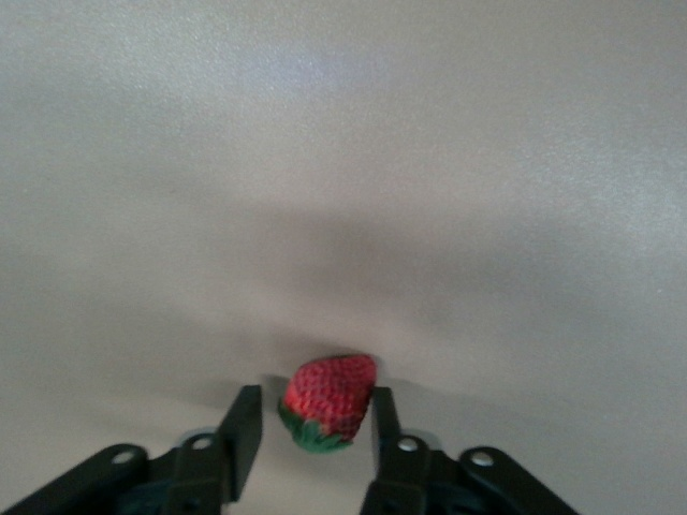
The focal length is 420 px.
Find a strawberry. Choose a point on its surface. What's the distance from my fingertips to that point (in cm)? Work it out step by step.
Where the fingertips would meet: at (318, 410), depth ≈ 16.4 cm
Strawberry: at (323, 407), depth ≈ 13.7 cm
Forward = object depth - fingertip depth = 13.7 - 16.4 = -2.7 cm
Right of the fingertips ≈ 0.3 cm
Down from the fingertips ≈ -1.1 cm
Total distance = √(forward² + right² + down²) = √((-2.7)² + 0.3² + (-1.1)²) = 2.9 cm
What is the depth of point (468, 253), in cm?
15.2
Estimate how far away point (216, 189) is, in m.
0.148
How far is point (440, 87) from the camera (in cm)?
13.8
